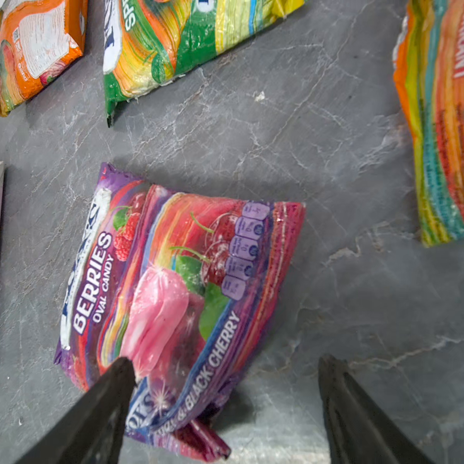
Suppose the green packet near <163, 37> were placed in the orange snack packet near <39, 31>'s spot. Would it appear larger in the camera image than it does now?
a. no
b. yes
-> a. no
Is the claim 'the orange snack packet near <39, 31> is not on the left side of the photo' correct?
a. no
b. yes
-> a. no
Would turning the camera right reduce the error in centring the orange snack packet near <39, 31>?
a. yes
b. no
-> b. no
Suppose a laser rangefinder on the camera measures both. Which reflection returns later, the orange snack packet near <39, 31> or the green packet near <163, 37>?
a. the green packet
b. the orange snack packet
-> b. the orange snack packet
